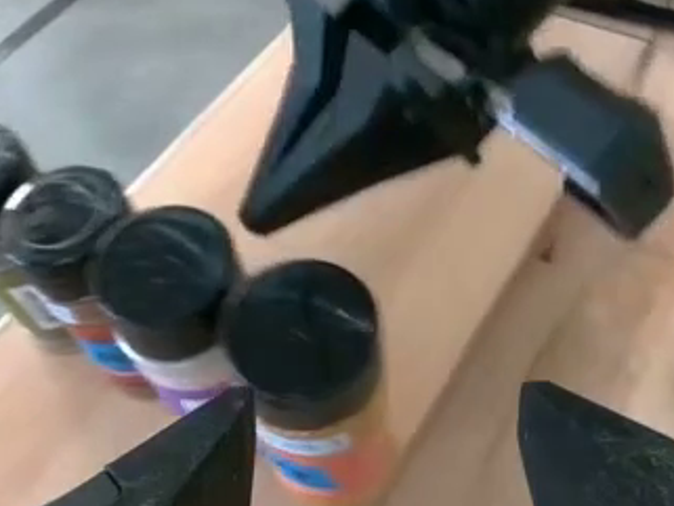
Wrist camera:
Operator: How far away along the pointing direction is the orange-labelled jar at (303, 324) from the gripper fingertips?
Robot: 0.074 m
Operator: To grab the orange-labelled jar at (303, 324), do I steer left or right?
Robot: left
